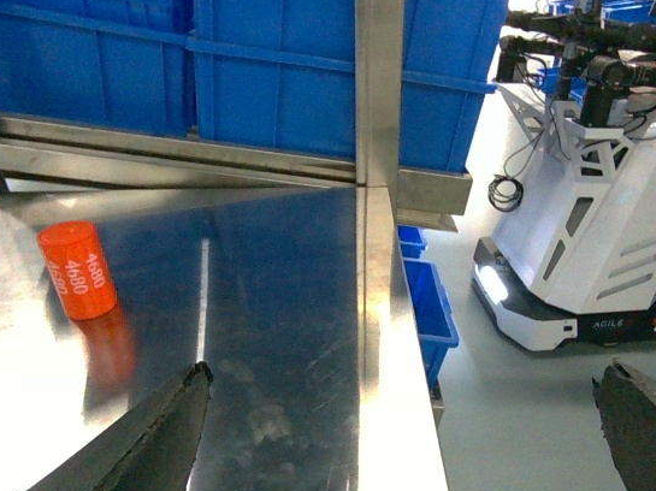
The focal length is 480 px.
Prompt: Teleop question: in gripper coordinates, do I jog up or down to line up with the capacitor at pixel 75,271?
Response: Down.

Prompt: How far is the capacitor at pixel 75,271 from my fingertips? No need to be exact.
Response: About 416 mm.

